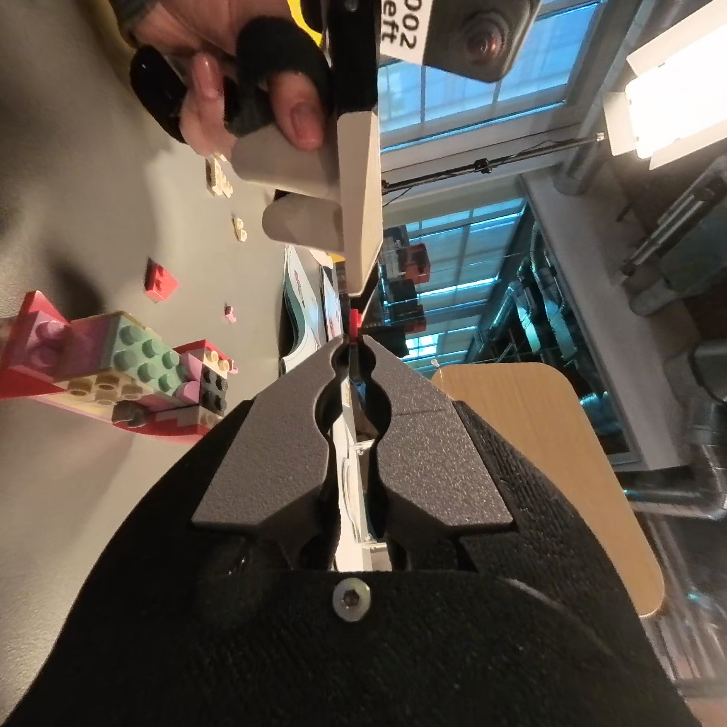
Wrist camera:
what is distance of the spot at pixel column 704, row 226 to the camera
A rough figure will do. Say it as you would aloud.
two hundred eleven centimetres
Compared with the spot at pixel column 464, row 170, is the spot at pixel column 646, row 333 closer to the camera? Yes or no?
no
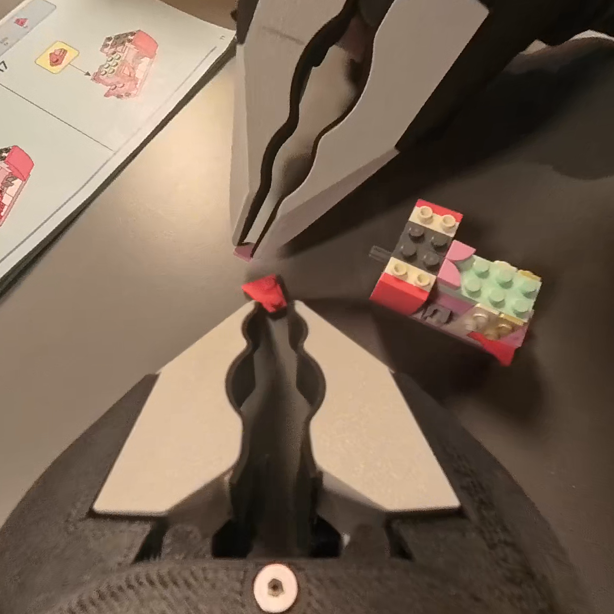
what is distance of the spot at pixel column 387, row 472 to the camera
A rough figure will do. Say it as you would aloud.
seven centimetres
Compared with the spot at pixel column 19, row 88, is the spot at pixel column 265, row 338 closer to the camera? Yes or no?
yes
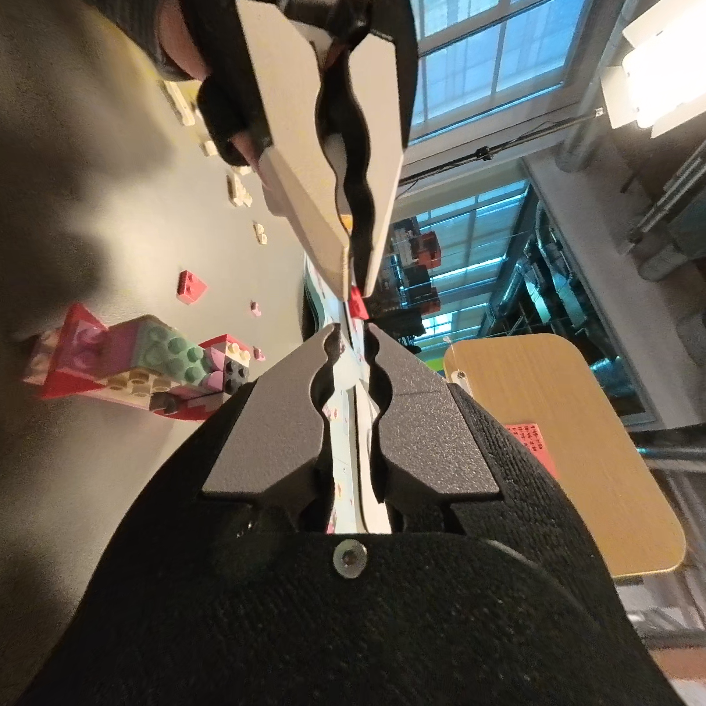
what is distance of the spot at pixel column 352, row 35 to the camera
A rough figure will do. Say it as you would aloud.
twelve centimetres
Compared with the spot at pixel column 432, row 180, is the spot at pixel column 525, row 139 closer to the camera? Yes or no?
yes
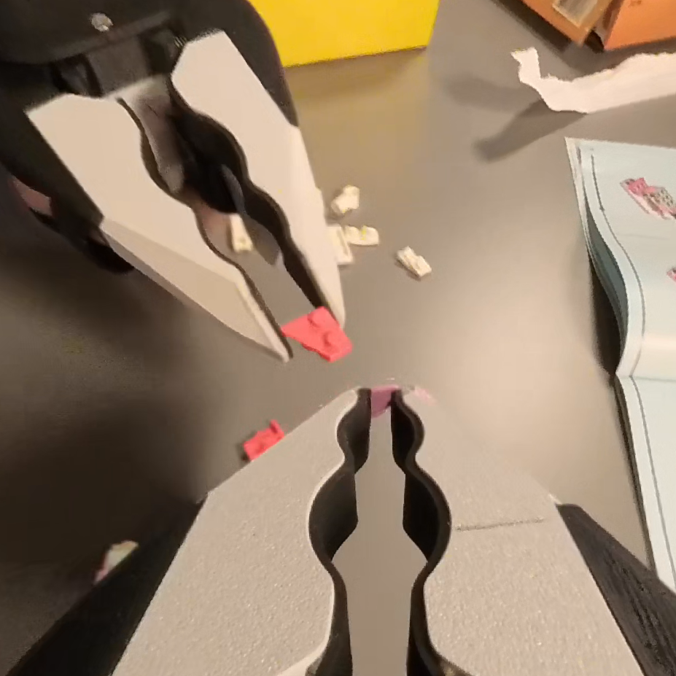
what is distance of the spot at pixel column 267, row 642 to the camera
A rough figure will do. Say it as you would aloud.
seven centimetres
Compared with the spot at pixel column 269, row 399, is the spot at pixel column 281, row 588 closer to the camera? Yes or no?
yes
